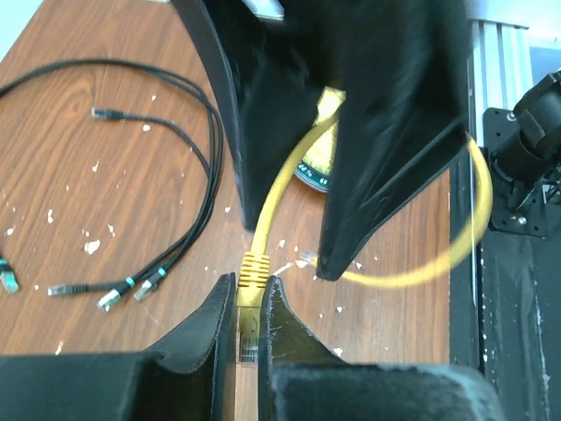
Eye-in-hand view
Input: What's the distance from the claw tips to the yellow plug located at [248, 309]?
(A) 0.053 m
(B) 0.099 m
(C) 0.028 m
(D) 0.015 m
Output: (D) 0.015 m
